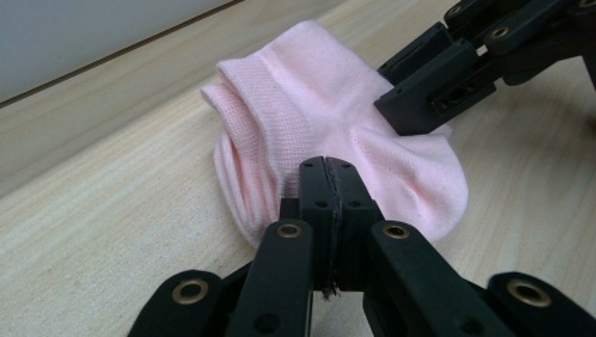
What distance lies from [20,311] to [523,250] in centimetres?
17.4

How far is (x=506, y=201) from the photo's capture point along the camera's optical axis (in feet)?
0.437

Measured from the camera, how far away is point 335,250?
72mm

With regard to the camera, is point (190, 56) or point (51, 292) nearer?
point (51, 292)

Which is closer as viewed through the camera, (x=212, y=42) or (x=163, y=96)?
(x=163, y=96)

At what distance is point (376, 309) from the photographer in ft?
0.217

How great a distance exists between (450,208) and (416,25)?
15.8cm

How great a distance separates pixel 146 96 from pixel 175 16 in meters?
0.053

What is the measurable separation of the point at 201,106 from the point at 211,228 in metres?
0.060

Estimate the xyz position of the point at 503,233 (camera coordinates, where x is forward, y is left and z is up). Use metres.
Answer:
(0.124, -0.084, -0.027)

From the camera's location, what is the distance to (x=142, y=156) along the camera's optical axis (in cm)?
12.1

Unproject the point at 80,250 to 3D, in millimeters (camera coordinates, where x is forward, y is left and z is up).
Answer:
(99, 71, -27)

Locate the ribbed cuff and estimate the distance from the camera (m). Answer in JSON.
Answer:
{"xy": [250, 90], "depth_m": 0.098}

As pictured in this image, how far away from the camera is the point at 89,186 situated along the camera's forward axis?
0.111 meters

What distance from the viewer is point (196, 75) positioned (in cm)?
15.0

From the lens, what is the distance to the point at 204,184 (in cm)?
11.8

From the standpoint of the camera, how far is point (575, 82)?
0.195 metres

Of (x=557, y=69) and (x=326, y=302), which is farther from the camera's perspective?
(x=557, y=69)
